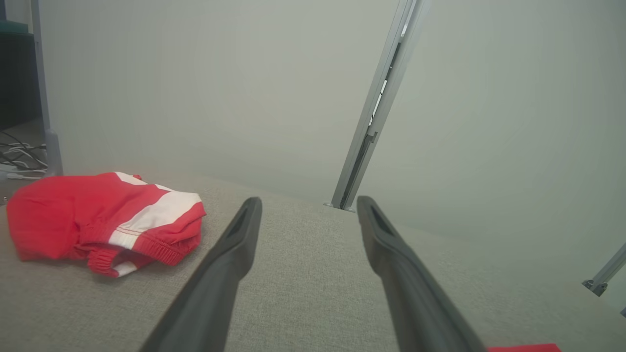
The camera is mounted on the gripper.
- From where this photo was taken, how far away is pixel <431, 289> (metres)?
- Approximately 0.063 metres
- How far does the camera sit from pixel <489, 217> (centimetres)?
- Approximately 80.1 centimetres
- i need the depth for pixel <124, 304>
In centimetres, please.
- Approximately 20.3 centimetres
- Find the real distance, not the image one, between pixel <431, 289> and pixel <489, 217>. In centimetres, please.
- Approximately 93.3 centimetres
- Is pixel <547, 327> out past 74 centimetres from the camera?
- No
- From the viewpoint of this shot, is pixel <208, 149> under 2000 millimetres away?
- Yes
